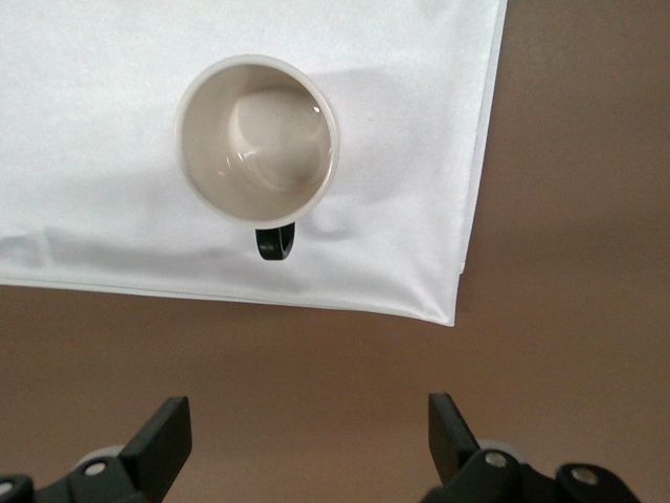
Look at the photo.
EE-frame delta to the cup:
left by 4.9 cm, then up by 13.3 cm, then forward by 16.2 cm
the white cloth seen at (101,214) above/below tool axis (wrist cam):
up by 7.2 cm
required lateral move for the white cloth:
left
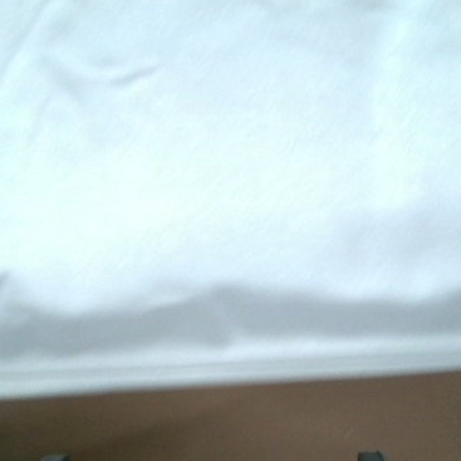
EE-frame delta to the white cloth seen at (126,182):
left by 5.6 cm, then up by 10.2 cm, then forward by 12.0 cm
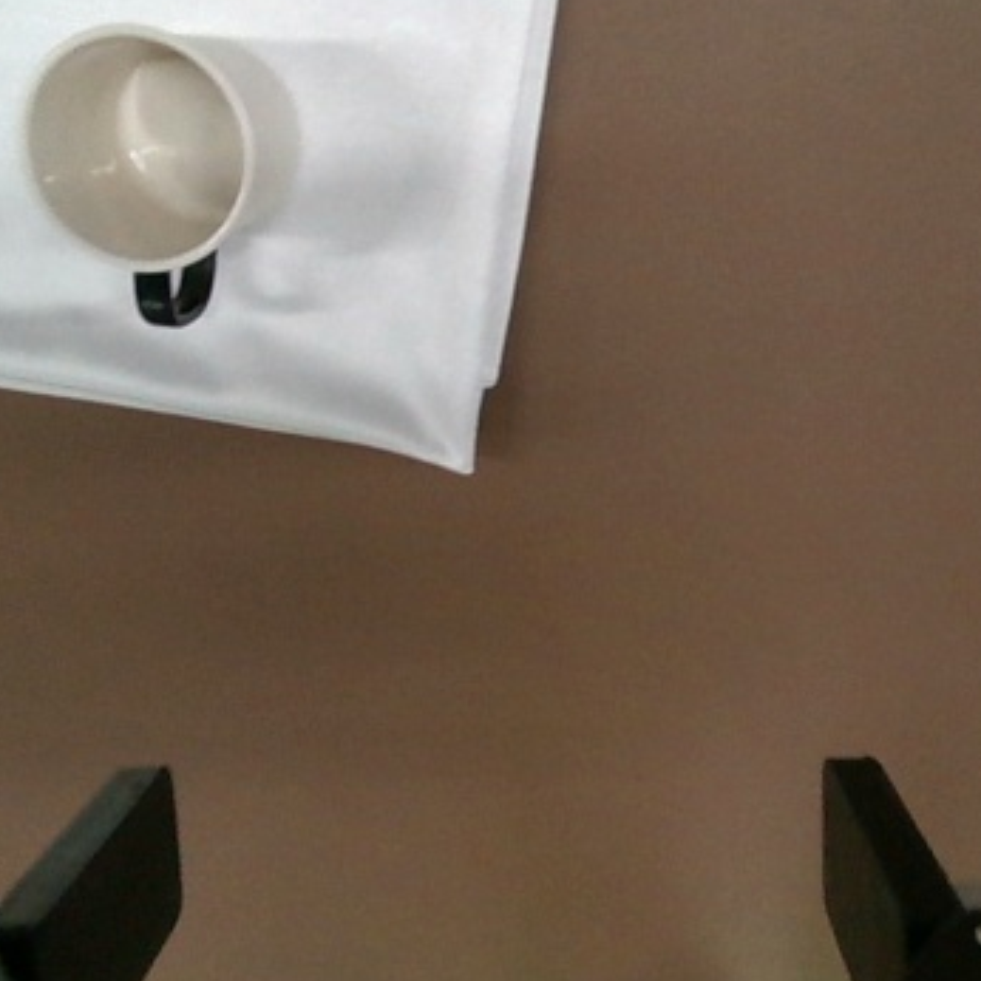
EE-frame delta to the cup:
left by 17.9 cm, then up by 13.2 cm, then forward by 36.6 cm
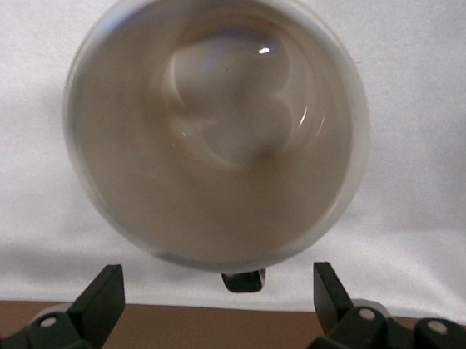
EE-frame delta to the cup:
left by 0.3 cm, then up by 7.6 cm, then forward by 2.4 cm
